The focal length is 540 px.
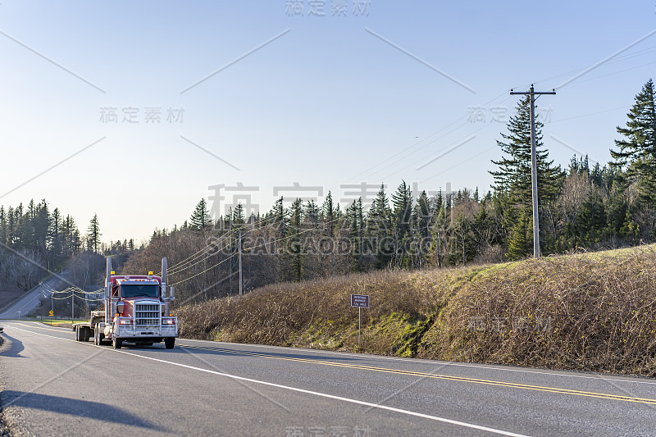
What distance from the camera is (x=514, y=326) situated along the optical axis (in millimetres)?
18281

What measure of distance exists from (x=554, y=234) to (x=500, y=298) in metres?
64.6

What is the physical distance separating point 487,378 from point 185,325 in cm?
3085

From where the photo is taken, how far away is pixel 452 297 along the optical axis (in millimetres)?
23484

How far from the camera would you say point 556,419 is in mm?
8031

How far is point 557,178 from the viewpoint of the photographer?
73188 millimetres

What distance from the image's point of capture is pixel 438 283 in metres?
26.0

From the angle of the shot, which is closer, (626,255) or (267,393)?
(267,393)

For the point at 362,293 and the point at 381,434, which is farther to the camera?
the point at 362,293

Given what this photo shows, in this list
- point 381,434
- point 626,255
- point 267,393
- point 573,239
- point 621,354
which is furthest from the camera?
point 573,239

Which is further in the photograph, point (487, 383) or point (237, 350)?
point (237, 350)

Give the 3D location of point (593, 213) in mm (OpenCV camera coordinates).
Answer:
(35892, -666, 73125)

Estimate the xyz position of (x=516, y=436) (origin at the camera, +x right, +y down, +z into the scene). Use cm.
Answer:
(241, 279, 692)

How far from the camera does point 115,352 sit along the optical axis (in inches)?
893

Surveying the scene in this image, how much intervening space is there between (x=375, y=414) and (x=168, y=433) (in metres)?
3.08

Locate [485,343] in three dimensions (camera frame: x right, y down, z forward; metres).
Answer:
(5.51, 4.40, 18.95)

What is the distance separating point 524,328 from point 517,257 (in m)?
48.8

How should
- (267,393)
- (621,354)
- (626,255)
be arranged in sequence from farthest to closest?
(626,255) > (621,354) > (267,393)

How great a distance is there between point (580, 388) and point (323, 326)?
18.8 meters

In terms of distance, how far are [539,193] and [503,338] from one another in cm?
5637

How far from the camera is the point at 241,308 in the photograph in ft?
119

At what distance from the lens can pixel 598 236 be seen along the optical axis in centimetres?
6975

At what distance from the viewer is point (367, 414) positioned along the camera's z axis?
838 centimetres
